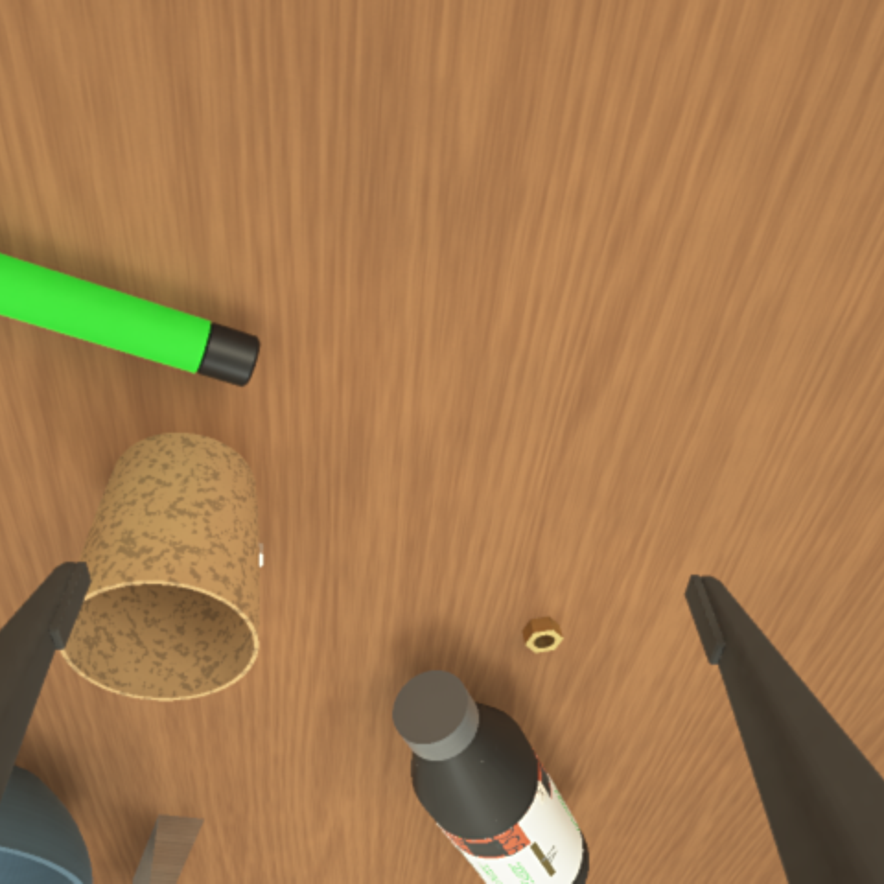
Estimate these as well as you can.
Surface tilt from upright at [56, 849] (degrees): 9 deg
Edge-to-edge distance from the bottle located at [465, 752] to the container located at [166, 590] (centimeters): 9 centimetres
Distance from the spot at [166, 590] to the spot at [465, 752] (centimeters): 13 centimetres
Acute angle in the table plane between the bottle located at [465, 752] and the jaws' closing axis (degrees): 67 deg
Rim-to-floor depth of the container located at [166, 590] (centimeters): 6 centimetres
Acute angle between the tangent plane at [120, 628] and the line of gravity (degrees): 2 deg
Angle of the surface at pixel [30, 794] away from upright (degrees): 36 deg
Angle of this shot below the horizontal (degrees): 49 deg
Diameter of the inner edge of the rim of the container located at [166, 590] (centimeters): 5 centimetres
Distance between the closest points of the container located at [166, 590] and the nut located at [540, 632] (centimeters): 12 centimetres
